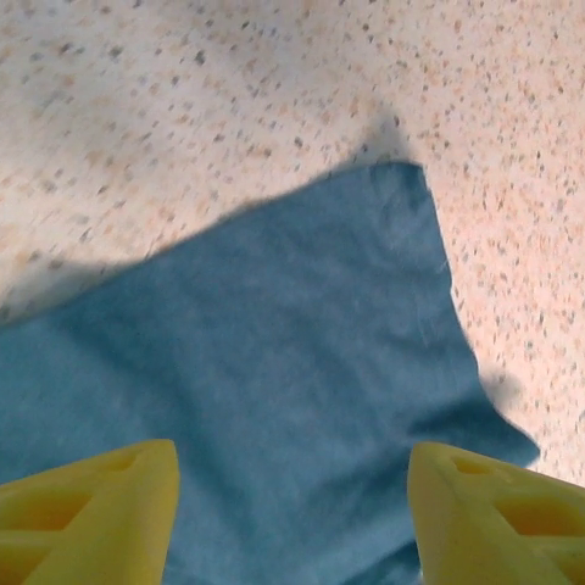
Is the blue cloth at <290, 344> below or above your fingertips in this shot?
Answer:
above
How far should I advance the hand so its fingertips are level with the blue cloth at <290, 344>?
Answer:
9 centimeters
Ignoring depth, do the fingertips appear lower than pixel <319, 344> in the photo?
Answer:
yes
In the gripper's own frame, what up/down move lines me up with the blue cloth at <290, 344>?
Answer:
3 centimeters down
